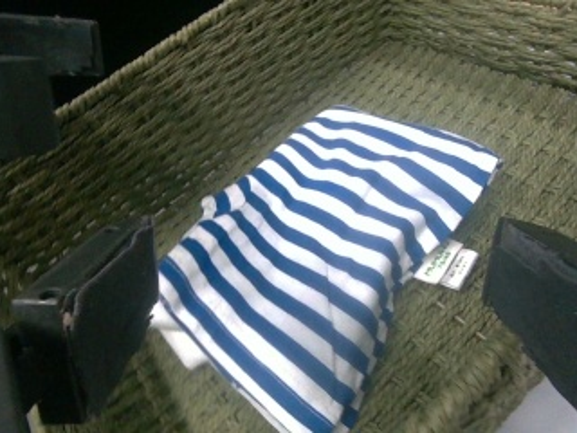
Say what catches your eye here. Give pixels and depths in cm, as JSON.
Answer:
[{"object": "cloth", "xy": [323, 235], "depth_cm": 23.0}]

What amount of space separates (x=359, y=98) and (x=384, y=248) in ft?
0.58

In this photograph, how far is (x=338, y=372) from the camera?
0.18 metres

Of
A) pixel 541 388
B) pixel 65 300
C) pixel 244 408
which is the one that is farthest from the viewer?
pixel 244 408

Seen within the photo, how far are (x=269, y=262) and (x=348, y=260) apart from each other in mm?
47

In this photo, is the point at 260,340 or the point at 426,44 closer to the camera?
the point at 260,340

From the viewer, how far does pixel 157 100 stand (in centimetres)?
26.4

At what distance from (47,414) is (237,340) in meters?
0.14

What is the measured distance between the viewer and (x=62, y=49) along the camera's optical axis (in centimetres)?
17.1

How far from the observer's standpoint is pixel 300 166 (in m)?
0.27

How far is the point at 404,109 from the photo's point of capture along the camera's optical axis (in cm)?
31.3

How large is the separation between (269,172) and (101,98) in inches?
4.54

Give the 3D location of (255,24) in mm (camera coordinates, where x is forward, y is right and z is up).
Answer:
(280, -24, 138)

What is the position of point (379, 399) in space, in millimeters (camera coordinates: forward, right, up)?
(196, 45, -91)

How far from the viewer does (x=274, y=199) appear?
254mm

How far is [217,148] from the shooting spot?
1.040 ft

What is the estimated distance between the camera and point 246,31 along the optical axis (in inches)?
10.99

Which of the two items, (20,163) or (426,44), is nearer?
(20,163)
